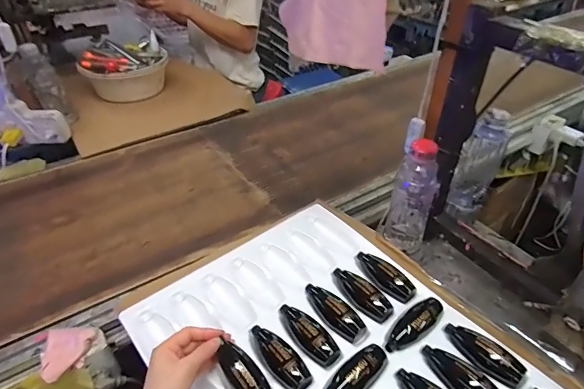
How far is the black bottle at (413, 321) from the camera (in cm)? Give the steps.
Edges: (387, 351), (438, 300)
Physical size: about 9.5 cm
Size in pixels = sqrt((438 - 387)^2 + (351 - 300)^2) = 72 px
Focal length: about 400 px
Distance = focal length * physical size / size in pixels = 400 * 9.5 / 72 = 52.8 cm
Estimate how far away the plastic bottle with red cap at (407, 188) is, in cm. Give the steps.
Edges: (432, 140), (398, 249)
Physical size: about 17.8 cm
Size in pixels = sqrt((432 - 398)^2 + (249 - 140)^2) = 114 px
Distance = focal length * physical size / size in pixels = 400 * 17.8 / 114 = 62.5 cm
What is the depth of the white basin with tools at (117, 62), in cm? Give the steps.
Edges: (76, 64), (167, 64)
Physical size: about 26.2 cm
Size in pixels = 167 - 76 = 91 px
Distance = focal length * physical size / size in pixels = 400 * 26.2 / 91 = 115.2 cm
